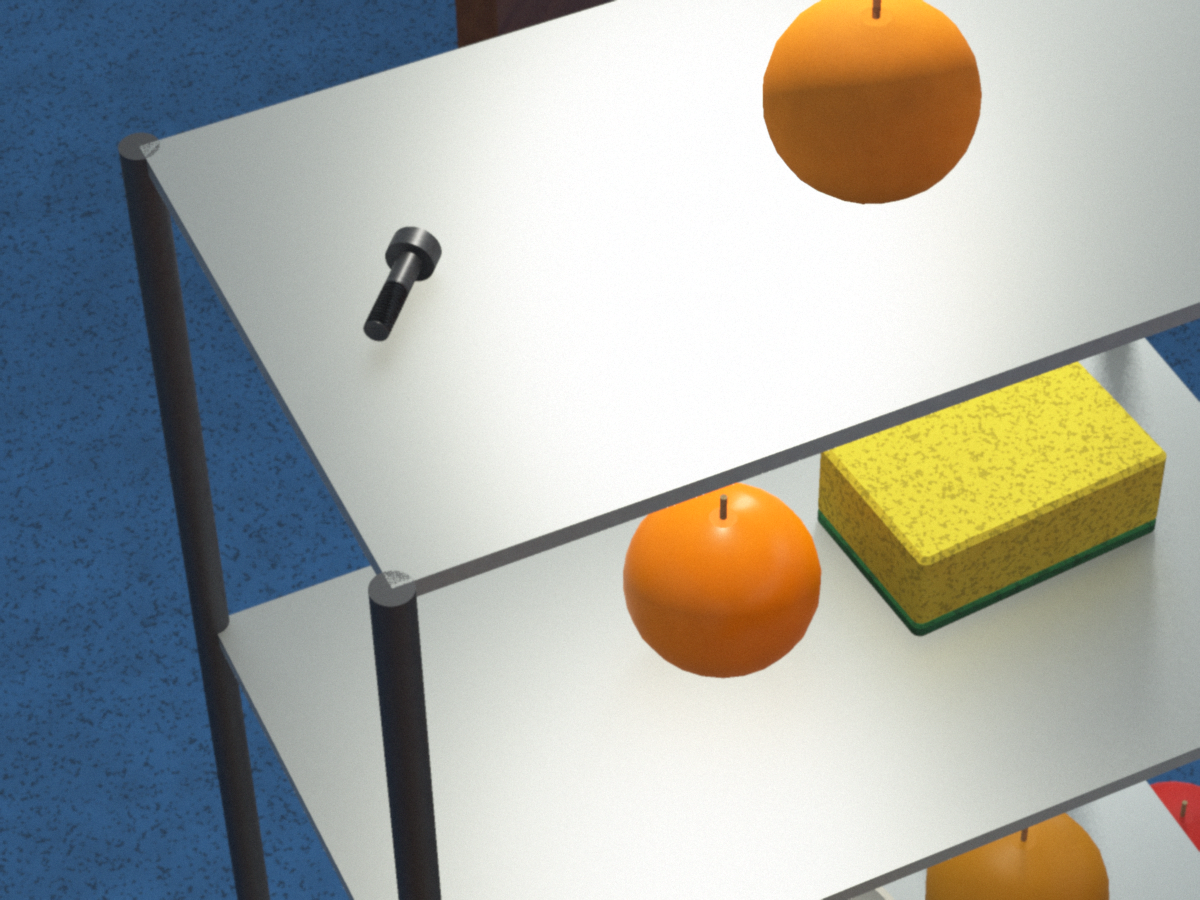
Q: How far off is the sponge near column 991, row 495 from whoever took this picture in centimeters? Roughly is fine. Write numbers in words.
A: One hundred thirteen centimetres.
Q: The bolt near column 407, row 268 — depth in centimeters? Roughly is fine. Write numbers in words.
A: Ninety-four centimetres.
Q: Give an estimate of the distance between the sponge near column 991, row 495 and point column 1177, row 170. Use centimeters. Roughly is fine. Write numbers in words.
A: Nineteen centimetres.
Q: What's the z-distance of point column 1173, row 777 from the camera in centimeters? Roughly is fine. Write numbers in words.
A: Two hundred seventy-nine centimetres.
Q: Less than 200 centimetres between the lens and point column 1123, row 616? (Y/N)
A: Y.
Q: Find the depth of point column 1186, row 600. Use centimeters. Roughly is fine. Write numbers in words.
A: One hundred fifteen centimetres.
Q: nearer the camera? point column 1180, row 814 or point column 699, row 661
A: Point column 699, row 661.
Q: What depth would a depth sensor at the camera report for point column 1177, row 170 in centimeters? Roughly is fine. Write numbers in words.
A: Ninety-eight centimetres.
